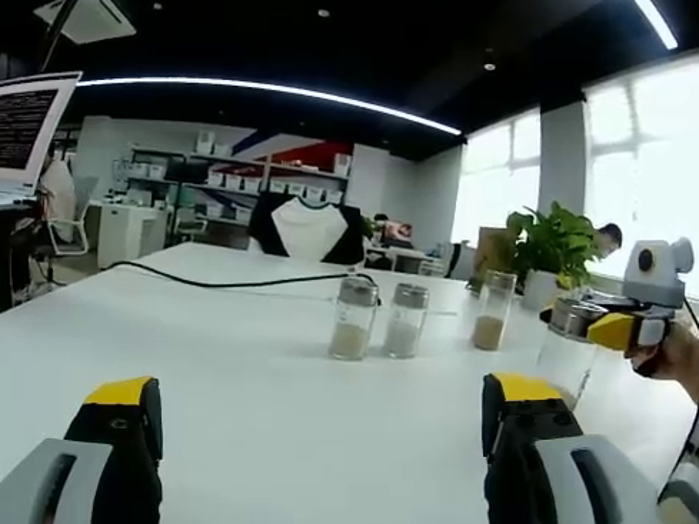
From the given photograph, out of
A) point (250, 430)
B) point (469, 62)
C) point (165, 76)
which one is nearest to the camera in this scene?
point (250, 430)

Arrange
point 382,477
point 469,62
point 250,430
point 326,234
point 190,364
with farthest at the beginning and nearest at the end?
point 469,62 > point 326,234 > point 190,364 > point 250,430 > point 382,477

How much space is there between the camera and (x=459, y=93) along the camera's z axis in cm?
301.6

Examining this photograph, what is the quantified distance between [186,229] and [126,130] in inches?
96.23

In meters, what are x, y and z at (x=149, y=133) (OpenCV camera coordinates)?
(-3.557, -2.297, 4.165)

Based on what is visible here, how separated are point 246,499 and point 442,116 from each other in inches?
174.71

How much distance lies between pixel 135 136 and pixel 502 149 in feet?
19.343

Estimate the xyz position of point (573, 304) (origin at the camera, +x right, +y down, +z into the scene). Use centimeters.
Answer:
(18.1, 3.6, 19.0)

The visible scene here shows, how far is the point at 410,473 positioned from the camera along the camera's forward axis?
0.543ft

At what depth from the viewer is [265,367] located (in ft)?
0.931

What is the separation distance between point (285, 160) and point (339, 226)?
411.1cm

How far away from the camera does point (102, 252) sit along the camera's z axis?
2.392m

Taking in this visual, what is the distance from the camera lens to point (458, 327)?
0.536 metres

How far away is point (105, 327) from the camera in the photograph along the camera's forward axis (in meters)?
0.249

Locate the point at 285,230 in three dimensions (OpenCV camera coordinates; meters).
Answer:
(-0.256, -0.125, 1.179)

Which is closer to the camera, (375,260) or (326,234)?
(326,234)

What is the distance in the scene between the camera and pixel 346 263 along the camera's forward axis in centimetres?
122.0

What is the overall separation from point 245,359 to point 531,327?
2.037 feet

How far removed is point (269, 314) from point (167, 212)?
403.2 centimetres

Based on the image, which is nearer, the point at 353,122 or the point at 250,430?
the point at 250,430

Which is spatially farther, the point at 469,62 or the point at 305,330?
the point at 469,62

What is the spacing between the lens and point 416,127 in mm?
4514

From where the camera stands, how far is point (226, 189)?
15.227ft
